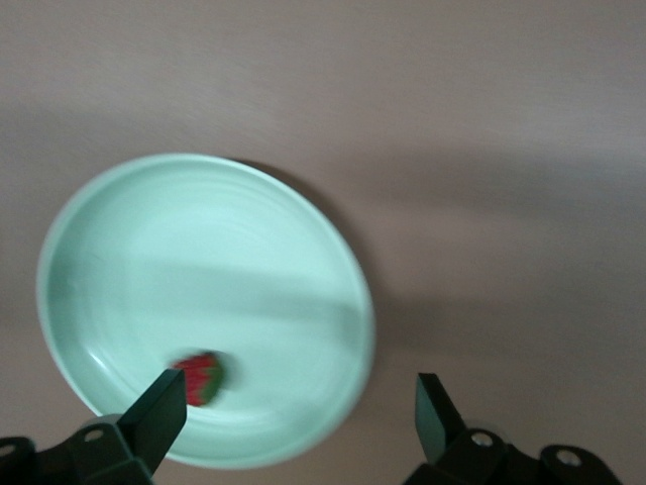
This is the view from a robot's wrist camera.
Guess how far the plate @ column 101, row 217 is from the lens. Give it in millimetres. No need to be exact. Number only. 234
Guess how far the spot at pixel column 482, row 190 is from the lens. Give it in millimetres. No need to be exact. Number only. 221
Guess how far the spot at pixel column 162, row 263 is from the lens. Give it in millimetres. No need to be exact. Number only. 247
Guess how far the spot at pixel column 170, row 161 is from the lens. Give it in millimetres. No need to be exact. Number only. 210
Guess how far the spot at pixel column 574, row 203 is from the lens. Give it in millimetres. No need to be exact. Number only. 219
